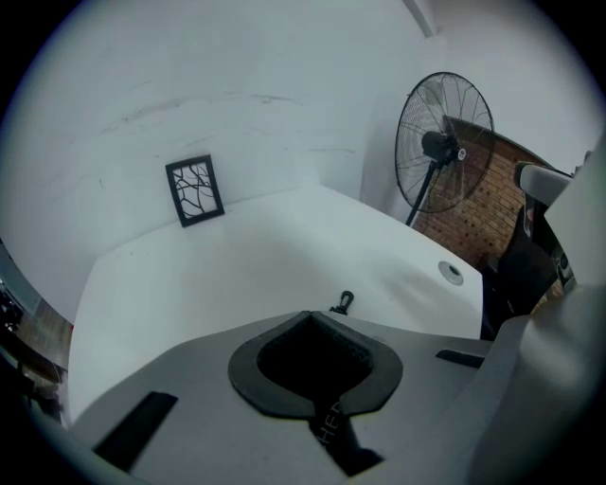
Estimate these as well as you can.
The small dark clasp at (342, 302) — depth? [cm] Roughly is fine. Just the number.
19

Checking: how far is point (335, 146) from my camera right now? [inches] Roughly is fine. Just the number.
20

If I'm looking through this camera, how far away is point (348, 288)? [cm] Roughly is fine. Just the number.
20

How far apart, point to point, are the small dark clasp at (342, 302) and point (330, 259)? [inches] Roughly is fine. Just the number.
3

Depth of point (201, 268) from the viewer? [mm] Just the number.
208

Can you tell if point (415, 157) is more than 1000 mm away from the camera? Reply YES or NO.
NO

